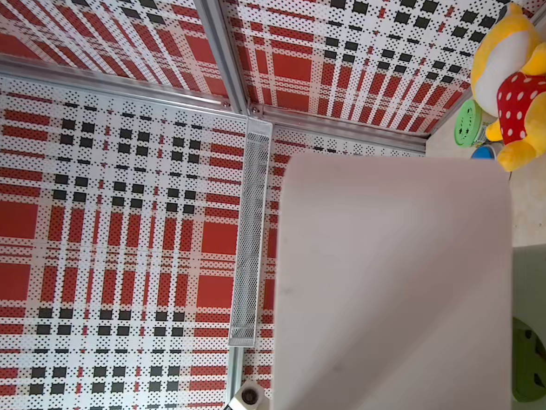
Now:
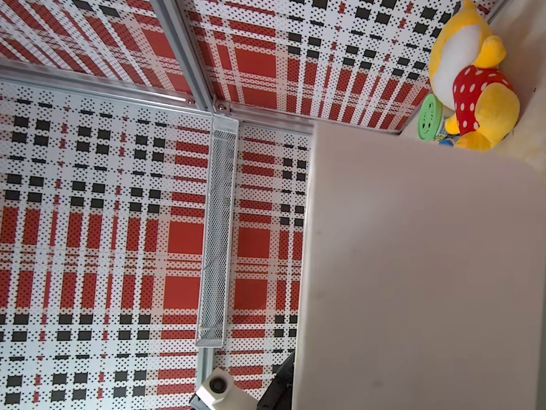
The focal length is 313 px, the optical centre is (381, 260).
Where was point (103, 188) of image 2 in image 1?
[142, 189]
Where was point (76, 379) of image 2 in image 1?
[115, 373]
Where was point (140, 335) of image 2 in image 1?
[174, 332]
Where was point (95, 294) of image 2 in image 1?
[133, 291]
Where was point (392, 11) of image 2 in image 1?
[432, 15]
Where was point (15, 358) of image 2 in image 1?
[60, 350]
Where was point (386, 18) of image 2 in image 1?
[425, 22]
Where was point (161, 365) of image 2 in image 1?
[194, 362]
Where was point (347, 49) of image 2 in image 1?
[383, 53]
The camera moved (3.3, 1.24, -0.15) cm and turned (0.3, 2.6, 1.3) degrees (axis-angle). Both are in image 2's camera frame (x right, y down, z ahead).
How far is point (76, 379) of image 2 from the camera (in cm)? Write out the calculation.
Match in image 1: (115, 373)
Lens distortion: small, but non-square pixels can throw off triangulation
Depth by eye ≈ 63.8 cm
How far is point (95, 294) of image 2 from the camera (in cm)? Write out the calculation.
Match in image 1: (133, 291)
Lens distortion: small
Corrected for the turn = (133, 291) rotated by (-0.3, -2.6, -1.3) degrees = (110, 300)
Parallax in x = 110 - 95 = 15 px
Pixels from centre = 110 - 381 = -271 px
Depth = (focal length * move right - pixels from centre * move ahead) / parallax = (313 * 3.3 - (-271) * (-0.15)) / 15 = (1032.9 - 40.65) / 15 = 992.25 / 15 = 66.2 cm
